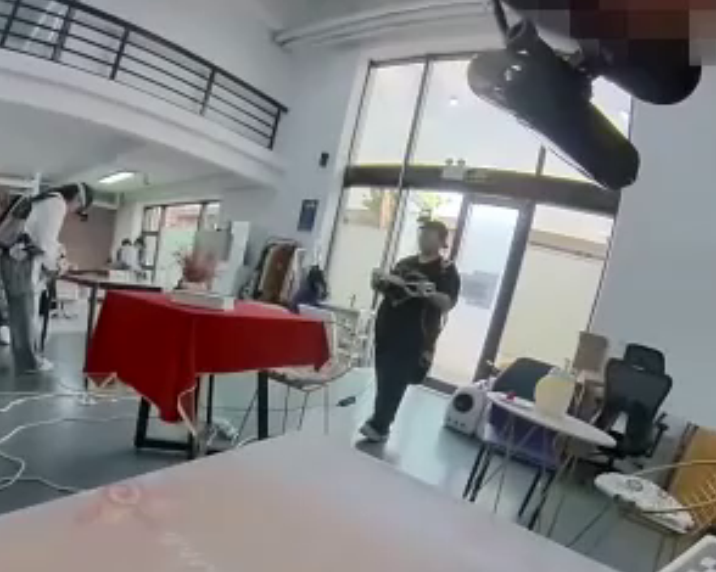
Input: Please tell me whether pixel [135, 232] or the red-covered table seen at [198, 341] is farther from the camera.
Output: Pixel [135, 232].
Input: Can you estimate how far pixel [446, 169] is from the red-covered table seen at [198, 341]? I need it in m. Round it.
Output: 4.19 m.
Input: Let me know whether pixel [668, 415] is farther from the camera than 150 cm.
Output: Yes.
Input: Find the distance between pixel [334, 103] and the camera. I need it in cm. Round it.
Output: 536 cm.
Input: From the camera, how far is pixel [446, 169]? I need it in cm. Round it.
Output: 465 cm.
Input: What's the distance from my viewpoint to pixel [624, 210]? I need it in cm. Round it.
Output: 348 cm.
